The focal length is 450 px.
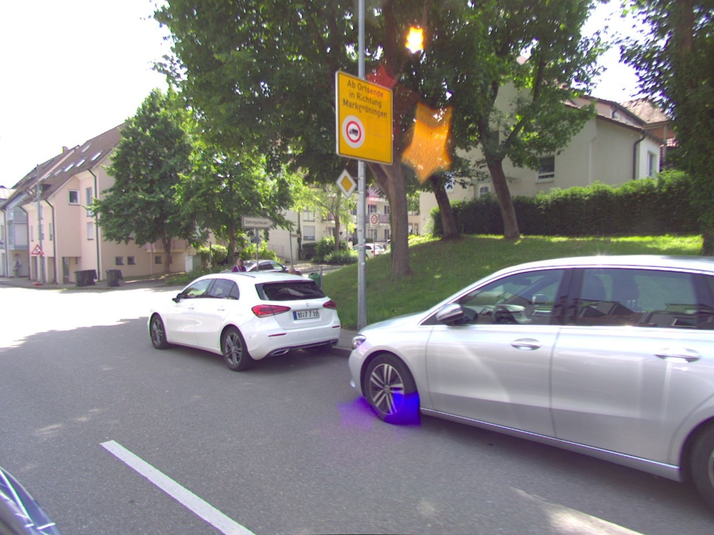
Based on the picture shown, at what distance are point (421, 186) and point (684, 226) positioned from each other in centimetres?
931

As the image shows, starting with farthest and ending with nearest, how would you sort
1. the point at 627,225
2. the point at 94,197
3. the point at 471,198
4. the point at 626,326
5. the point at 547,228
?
1. the point at 94,197
2. the point at 471,198
3. the point at 547,228
4. the point at 627,225
5. the point at 626,326

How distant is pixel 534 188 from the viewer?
22.8 meters

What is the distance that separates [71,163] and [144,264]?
17007mm

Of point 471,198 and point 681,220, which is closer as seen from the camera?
point 681,220

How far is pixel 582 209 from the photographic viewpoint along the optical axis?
17499mm

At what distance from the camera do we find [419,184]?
1853cm

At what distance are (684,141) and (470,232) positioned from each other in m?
13.1

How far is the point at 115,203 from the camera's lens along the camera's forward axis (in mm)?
31248

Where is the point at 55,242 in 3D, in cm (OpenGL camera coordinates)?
(-2459, 202, -3665)

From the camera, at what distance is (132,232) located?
3035 centimetres

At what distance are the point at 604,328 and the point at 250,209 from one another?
28.7 meters

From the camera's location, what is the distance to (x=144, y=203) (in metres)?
30.3

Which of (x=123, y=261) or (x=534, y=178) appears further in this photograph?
(x=123, y=261)

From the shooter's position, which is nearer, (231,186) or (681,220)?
(681,220)

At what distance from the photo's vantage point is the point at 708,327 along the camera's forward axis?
2.62 metres

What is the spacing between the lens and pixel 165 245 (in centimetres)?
3499

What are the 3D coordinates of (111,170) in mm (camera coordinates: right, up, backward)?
(-17538, 6742, -32088)

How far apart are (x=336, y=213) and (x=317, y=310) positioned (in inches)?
1233

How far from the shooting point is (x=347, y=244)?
1521 inches

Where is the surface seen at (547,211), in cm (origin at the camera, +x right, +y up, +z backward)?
(805, 229, -1866)

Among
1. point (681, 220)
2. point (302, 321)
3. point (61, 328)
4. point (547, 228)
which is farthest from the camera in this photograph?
point (547, 228)

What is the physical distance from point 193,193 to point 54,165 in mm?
36496
